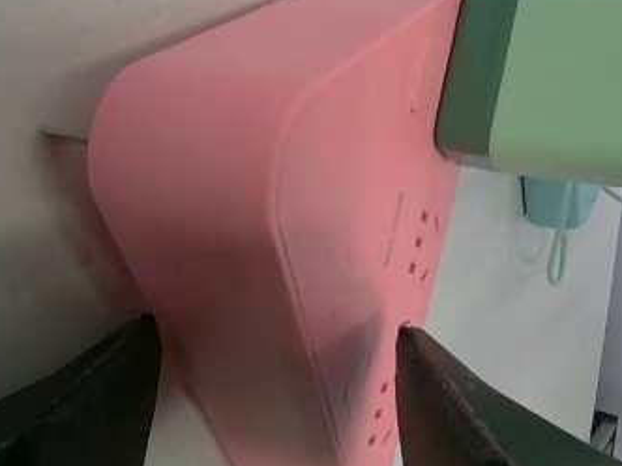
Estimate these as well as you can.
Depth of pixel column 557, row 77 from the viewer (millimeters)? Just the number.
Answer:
158
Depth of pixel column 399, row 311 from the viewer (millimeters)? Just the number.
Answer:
169
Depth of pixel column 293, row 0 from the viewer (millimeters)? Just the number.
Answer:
148
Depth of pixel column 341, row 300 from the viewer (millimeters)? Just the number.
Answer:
131
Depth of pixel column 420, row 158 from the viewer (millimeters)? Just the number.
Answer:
162
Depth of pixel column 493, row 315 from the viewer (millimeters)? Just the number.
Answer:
336
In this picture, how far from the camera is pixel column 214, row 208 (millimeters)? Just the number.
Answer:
103
